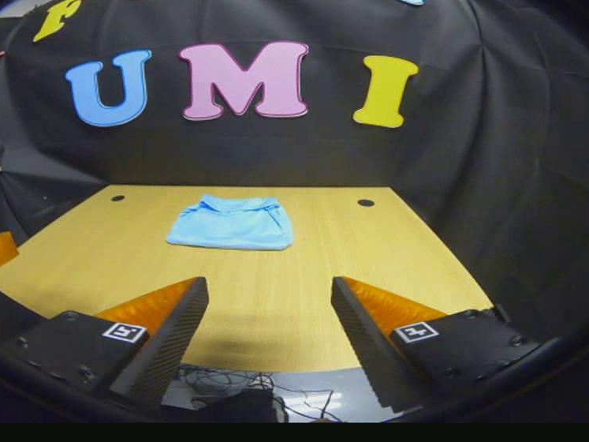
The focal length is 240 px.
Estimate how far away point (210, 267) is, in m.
0.474
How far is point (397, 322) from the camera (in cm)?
8.0
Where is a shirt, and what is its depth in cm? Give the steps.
Location: (231, 223)
Endpoints: (177, 220), (292, 225)
Size in the image = √((292 − 177)² + (225 − 220)²) = 115 px
Real size ≈ 32.2 cm
Distance = focal length × real size / size in the image = 240 × 32.2 / 115 = 67.2 cm
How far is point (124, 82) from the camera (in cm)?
56.1
